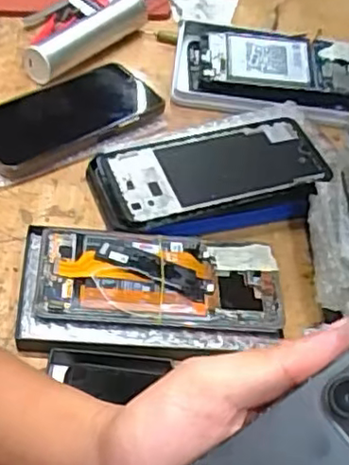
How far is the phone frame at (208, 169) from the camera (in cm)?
48.4
